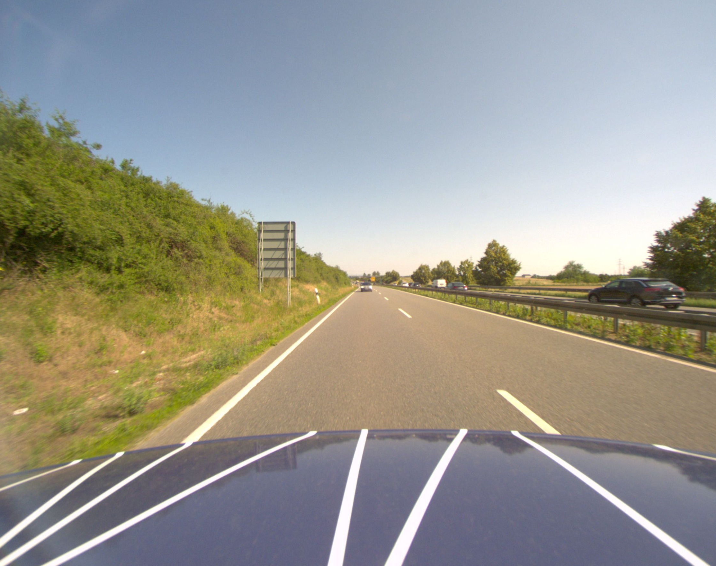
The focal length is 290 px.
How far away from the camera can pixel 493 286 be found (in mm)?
39884

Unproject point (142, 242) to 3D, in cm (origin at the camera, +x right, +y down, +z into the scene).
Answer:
(-738, -139, 1023)

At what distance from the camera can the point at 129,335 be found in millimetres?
7403

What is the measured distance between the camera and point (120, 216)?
9828 mm

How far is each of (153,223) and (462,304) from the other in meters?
16.1

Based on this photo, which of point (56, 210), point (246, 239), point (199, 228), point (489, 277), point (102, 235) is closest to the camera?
point (56, 210)

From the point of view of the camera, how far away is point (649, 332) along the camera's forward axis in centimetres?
705

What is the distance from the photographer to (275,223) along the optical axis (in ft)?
62.4

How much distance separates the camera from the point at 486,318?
38.8 ft

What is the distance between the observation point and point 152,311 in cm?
907

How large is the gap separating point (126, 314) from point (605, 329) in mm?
13737

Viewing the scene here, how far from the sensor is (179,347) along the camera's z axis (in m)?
7.79

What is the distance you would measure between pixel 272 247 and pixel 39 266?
1236 centimetres

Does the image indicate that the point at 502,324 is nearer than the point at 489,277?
Yes

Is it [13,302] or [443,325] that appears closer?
[13,302]

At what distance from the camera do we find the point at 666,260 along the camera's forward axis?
1874cm

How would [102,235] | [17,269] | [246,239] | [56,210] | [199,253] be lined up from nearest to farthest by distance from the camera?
[56,210], [17,269], [102,235], [199,253], [246,239]

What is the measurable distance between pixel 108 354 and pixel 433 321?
32.1ft

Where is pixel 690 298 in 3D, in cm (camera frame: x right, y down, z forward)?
(1324, 61, 1129)

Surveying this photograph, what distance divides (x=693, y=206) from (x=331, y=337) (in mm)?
26629

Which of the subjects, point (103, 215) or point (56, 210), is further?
point (103, 215)

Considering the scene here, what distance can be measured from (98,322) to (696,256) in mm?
29913

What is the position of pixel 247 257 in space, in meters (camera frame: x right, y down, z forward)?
(-6.52, -1.48, 17.60)
